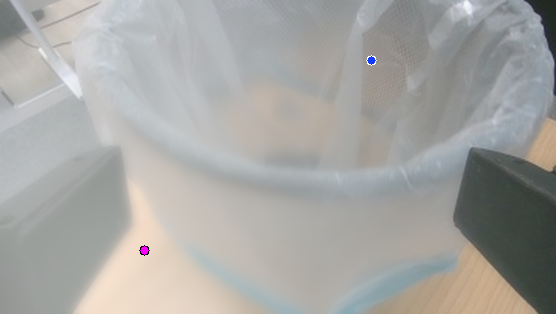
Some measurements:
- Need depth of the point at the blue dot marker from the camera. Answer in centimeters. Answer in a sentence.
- Measured from the camera, the point at the blue dot marker is 29.3cm away.
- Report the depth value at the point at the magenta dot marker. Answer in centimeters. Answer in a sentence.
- From where the picture was taken, the point at the magenta dot marker is about 38.1cm away.
